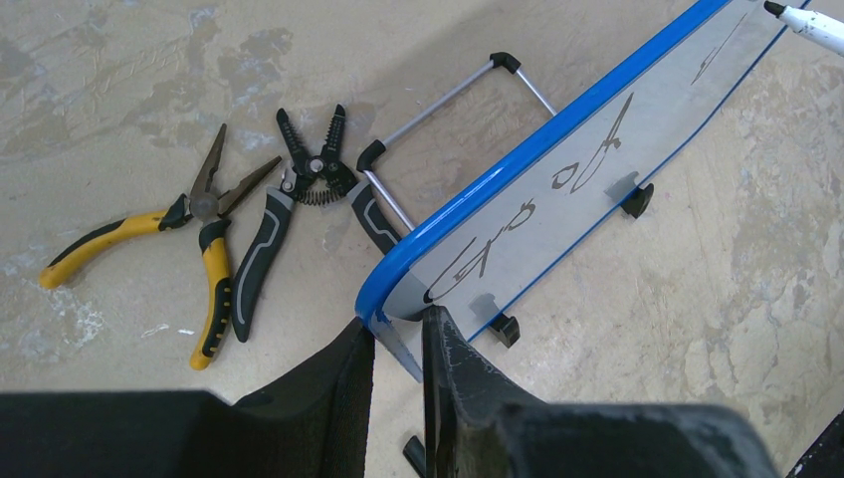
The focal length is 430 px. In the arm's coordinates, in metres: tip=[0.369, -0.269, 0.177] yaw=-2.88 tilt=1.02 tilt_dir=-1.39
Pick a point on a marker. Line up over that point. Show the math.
Marker: at (813, 25)
Where the gripper would land: (405, 313)
Offset right in the image ≈ 0.143 m
Offset up in the image ≈ 0.102 m
Image right, in the arm's axes = (cos(yaw), sin(yaw)) = (cos(-2.88), sin(-2.88)) = (-0.966, -0.259)
Image up, in the arm's axes = (-sin(yaw), cos(yaw)) = (0.259, -0.966)
Move = offset right · image right + offset up · image up = 0.143 · (-0.966, -0.259) + 0.102 · (0.259, -0.966) = (-0.112, -0.136) m
Goal = tip + move = (0.369, -0.269) + (-0.112, -0.136) = (0.257, -0.405) m
Length of the move = √((-0.112)² + (-0.136)²) = 0.176 m
Lined up to begin with (within 0.02 m)? 0.176 ≥ 0.02, so no
